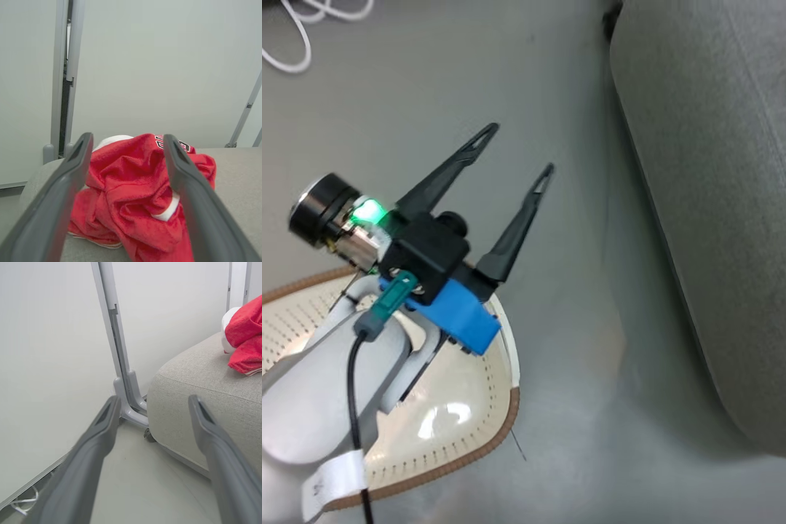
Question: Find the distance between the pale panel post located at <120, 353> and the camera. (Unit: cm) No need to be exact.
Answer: 70 cm

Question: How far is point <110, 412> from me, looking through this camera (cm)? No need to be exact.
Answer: 9 cm

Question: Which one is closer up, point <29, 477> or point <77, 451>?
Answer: Point <77, 451>

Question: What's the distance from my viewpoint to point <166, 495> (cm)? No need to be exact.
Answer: 53 cm

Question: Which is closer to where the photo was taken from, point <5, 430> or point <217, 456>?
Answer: Point <217, 456>

